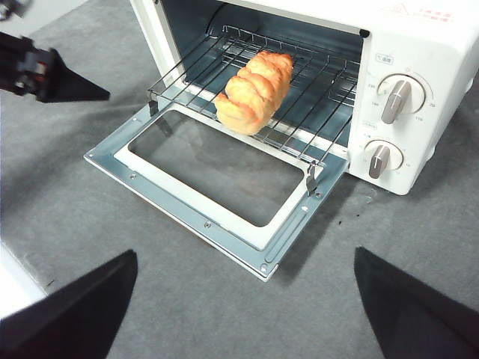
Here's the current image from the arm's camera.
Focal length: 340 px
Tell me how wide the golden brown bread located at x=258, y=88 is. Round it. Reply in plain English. I'd say 0.06 m.
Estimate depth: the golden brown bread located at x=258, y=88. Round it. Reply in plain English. 0.35 m.
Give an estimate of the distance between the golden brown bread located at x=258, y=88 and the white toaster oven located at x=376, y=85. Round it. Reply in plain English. Roughly 0.12 m.
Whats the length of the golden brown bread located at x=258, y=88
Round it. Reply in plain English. I'd guess 0.10 m.
